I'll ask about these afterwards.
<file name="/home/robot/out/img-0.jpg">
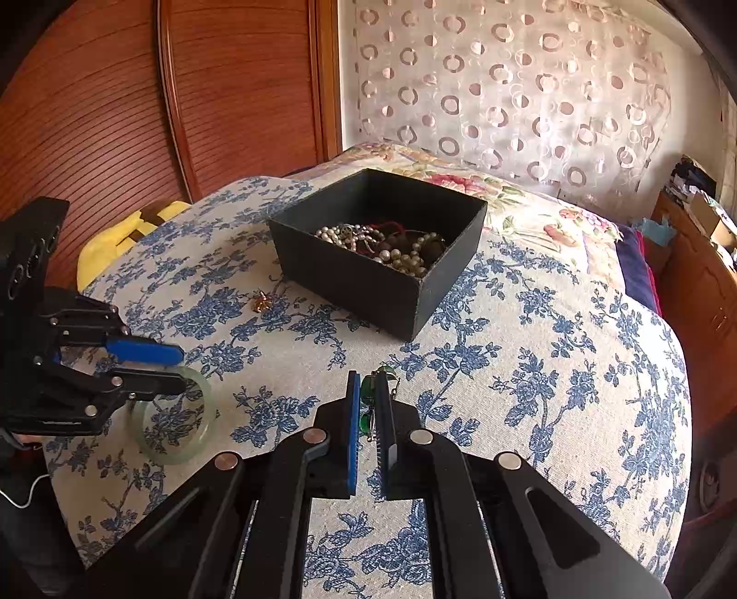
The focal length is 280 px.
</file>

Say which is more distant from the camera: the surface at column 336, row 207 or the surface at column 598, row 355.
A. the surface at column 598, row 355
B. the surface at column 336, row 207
B. the surface at column 336, row 207
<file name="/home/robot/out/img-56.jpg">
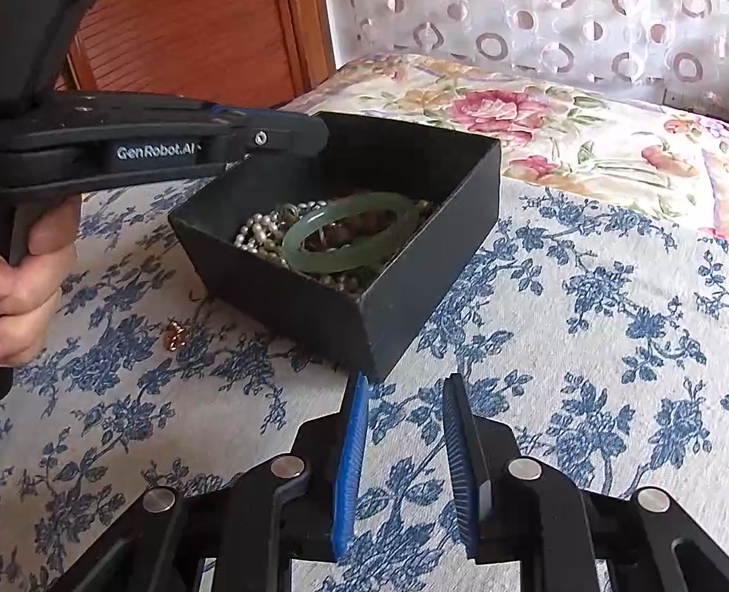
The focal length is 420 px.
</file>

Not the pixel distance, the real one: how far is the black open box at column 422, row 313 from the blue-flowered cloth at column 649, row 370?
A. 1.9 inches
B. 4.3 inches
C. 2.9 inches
B. 4.3 inches
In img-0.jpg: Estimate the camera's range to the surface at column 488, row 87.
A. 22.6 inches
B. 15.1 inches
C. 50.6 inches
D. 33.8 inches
C. 50.6 inches
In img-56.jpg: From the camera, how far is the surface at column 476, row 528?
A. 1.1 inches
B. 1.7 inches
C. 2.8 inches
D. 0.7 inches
C. 2.8 inches
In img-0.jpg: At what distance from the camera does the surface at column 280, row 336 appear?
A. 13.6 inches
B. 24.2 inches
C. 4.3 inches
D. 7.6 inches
D. 7.6 inches
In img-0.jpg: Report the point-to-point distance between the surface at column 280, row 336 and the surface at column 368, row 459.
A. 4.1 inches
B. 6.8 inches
A. 4.1 inches
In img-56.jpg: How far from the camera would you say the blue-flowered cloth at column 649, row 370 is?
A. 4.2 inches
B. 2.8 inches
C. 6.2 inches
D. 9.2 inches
C. 6.2 inches
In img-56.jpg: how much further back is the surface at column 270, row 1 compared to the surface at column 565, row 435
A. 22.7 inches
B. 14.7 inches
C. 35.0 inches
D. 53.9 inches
C. 35.0 inches
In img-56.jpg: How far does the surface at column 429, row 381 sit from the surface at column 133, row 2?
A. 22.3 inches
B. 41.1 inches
B. 41.1 inches
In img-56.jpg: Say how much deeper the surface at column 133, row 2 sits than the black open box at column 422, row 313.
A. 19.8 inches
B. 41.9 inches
A. 19.8 inches
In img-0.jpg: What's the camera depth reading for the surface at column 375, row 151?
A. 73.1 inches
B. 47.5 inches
B. 47.5 inches
